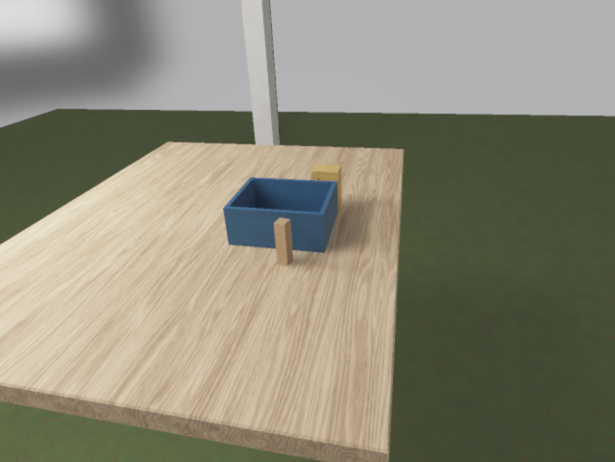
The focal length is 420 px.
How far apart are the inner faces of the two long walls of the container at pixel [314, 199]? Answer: 104 millimeters
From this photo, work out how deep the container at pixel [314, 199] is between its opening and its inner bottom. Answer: 54 millimeters
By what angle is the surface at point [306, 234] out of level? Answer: 90°
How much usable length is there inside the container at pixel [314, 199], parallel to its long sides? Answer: 132 millimeters
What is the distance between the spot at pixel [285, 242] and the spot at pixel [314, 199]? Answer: 154 millimeters
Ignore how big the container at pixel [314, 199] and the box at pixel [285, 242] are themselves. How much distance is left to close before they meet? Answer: 23 millimeters
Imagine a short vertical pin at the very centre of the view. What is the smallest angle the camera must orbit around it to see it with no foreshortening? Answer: 29°
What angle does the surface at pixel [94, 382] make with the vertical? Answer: 90°
